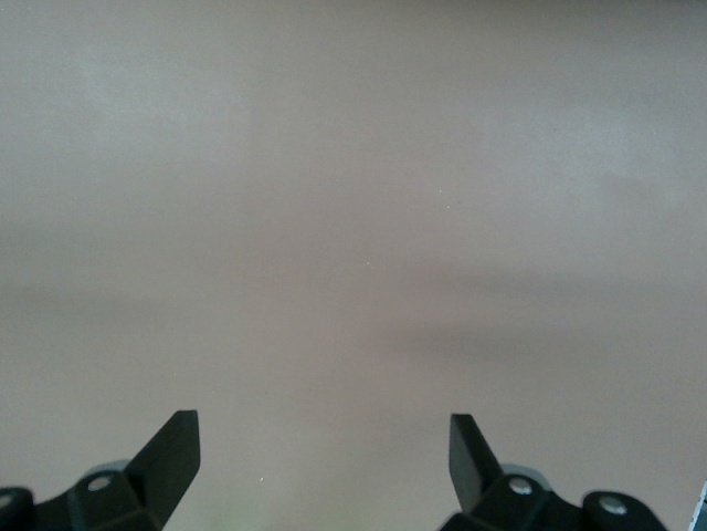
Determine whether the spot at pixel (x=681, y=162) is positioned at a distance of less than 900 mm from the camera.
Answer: Yes
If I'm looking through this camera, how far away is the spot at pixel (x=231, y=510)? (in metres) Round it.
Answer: 0.65 m
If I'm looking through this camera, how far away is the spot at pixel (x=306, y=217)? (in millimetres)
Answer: 549 mm
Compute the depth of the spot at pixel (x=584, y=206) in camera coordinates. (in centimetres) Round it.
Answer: 56 cm
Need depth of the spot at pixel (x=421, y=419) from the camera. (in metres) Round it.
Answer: 0.62 m
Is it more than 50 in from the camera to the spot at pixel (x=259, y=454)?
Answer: No
